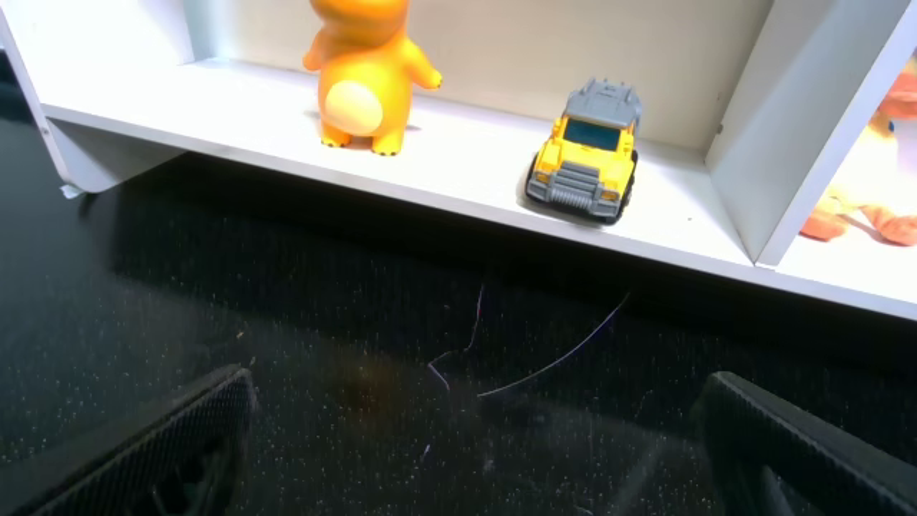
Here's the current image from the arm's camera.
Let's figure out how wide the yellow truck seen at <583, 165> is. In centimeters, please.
Around 5.4 centimetres, I'd say.
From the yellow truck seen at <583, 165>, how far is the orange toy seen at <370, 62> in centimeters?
Around 15.3 centimetres.
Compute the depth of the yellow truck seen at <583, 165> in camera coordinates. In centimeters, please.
Roughly 27.2 centimetres.
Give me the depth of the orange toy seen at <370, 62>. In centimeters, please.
Looks like 30.4 centimetres.
